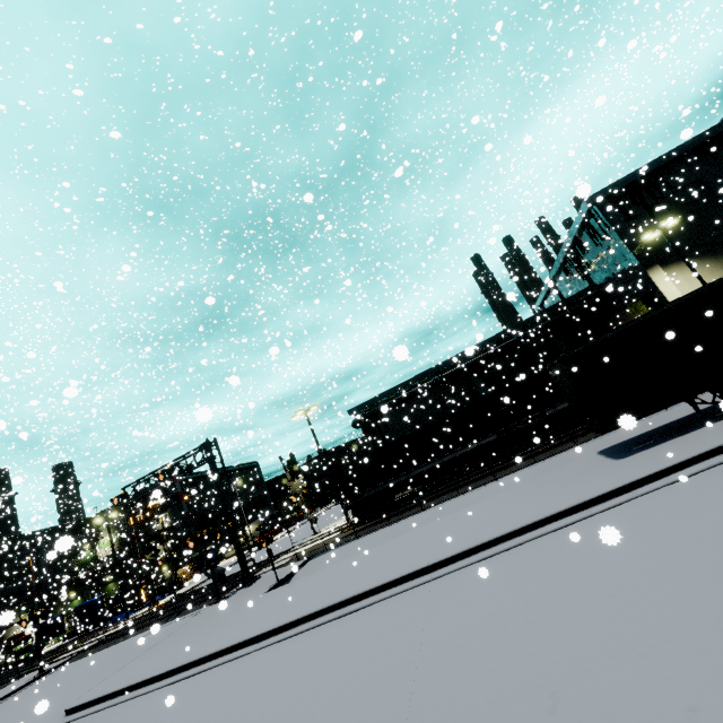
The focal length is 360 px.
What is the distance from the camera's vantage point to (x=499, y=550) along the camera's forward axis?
9.16 metres

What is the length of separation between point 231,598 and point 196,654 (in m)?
8.48

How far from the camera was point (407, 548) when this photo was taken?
12.7 m

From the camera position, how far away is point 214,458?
2341cm

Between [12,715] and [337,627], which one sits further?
[12,715]

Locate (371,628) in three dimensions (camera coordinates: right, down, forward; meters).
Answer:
(0.22, 6.11, 8.27)

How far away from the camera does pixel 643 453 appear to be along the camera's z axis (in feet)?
36.0

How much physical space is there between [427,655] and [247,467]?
72.6m

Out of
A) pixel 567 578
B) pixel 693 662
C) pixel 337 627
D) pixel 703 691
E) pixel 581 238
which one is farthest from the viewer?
pixel 581 238

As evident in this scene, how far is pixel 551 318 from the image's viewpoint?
39.8 m

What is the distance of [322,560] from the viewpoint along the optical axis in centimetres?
1906

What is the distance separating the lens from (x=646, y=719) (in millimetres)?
3449

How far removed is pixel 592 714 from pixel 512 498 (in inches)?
378

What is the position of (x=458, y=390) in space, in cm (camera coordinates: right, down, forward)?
(1116, 333, 4178)

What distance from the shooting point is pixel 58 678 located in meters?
21.2

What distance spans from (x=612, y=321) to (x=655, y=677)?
33.5 meters

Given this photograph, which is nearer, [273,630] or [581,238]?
[273,630]

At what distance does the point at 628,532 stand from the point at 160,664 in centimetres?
1508

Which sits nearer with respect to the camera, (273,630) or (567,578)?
(567,578)

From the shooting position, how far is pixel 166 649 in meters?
14.5

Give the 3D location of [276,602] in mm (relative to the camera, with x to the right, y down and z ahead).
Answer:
(-3224, 9116, 13664)

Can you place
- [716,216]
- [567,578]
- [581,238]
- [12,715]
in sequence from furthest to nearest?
[581,238] > [716,216] > [12,715] > [567,578]

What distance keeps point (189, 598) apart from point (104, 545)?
4093 cm
